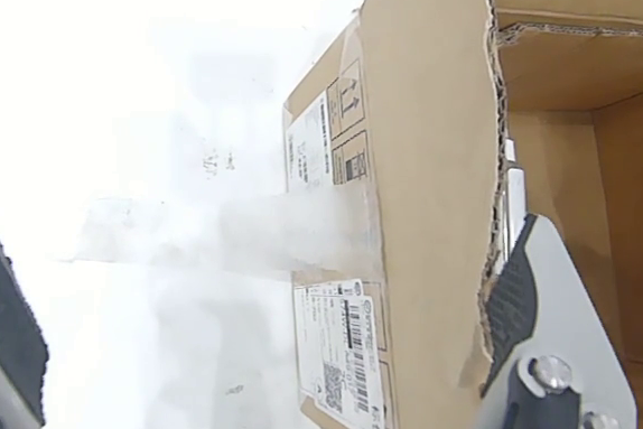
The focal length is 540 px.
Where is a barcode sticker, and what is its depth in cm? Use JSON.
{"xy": [341, 375], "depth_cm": 30.5}
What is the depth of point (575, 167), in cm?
47.3
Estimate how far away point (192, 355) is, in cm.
38.1
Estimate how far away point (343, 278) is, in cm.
29.5
